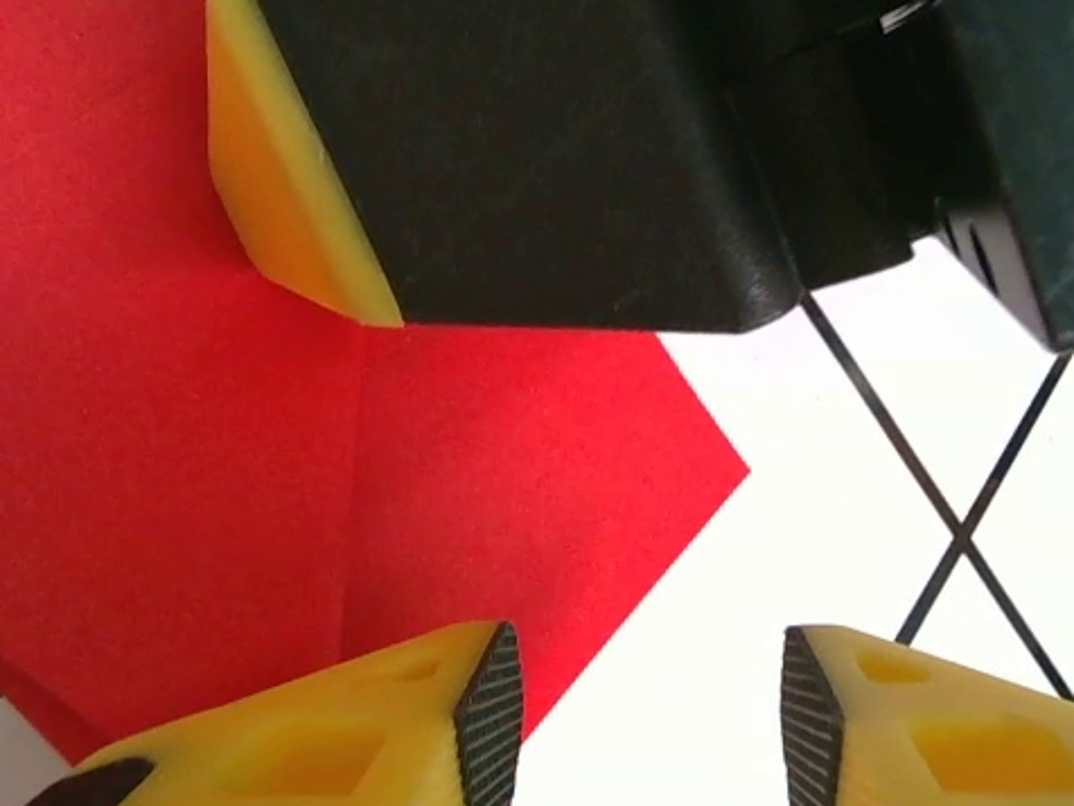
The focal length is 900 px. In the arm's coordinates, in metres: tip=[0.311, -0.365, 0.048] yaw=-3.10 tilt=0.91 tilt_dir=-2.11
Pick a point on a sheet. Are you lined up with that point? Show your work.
Sheet: pixel (147, 470)
Going straight down, the gripper lands at: (499, 643)
Error right in the image ~ -0.046 m
Error up in the image ~ 0.021 m
Image right, in the arm's axes = (cos(yaw), sin(yaw)) = (cos(-3.10), sin(-3.10)) = (-0.999, -0.042)
Image up, in the arm's axes = (-sin(yaw), cos(yaw)) = (0.042, -0.999)
Move = error right * image right + error up * image up = -0.046 * (-0.999, -0.042) + 0.021 * (0.042, -0.999) = (0.047, -0.019) m
New position = tip + move = (0.311, -0.365) + (0.047, -0.019) = (0.358, -0.384) m
Distance to move = sqrt(0.047**2 + (-0.019)**2) = 0.051 m
Lined up (within 0.02 m)? 0.051 >= 0.02, so no
